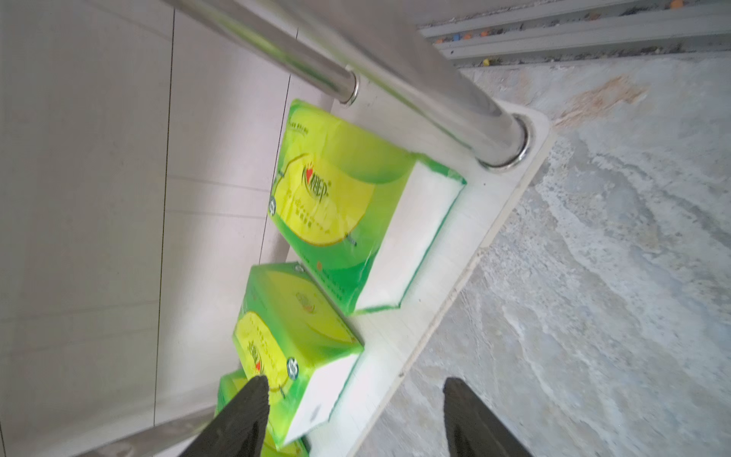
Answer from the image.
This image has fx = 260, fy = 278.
Would you say the green pack near column 361, row 200 is less than 0.16 meters from the gripper's fingertips? Format: JSON
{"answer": true}
